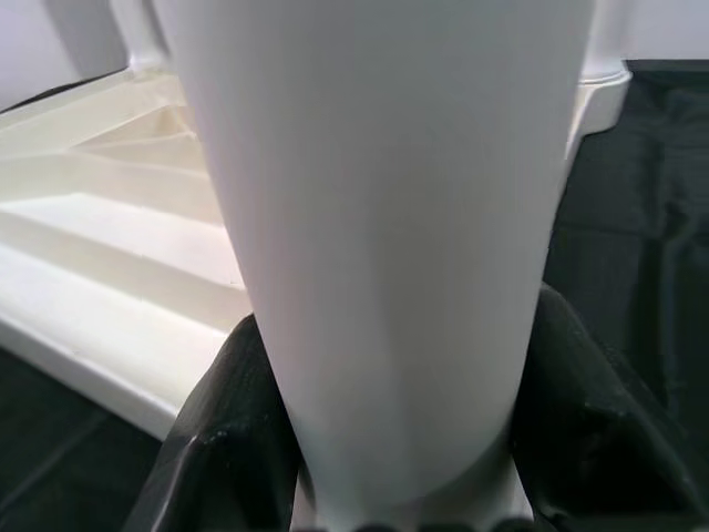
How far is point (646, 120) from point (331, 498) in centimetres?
43.2

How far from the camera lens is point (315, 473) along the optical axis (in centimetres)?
6.6

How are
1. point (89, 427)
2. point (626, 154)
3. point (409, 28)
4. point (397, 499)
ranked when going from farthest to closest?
point (626, 154) > point (89, 427) > point (397, 499) > point (409, 28)

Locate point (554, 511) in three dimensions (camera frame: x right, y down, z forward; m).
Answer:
(0.027, 0.033, 0.059)

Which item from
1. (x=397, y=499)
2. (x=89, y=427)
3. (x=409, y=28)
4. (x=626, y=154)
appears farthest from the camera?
(x=626, y=154)

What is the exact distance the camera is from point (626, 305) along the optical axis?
208 mm

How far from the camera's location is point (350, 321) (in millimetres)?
52

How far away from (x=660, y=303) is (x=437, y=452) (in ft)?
0.659

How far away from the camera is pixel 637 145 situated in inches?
13.70

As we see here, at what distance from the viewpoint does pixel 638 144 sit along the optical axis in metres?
0.350

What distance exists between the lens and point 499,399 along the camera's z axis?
59 mm

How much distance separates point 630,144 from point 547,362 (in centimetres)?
36.4

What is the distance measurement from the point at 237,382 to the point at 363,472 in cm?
2.1

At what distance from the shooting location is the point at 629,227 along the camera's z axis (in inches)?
10.26

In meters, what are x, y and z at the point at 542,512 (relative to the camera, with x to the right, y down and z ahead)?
(0.026, 0.035, 0.061)

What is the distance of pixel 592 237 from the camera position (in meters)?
0.253

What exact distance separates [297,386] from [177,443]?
1.7 cm

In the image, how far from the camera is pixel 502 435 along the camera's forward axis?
0.063m

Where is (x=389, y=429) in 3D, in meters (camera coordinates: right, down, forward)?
(0.004, 0.021, 0.057)

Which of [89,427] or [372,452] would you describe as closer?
[372,452]

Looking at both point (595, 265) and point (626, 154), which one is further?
point (626, 154)

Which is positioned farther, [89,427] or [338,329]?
[89,427]

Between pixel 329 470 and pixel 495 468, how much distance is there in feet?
0.080
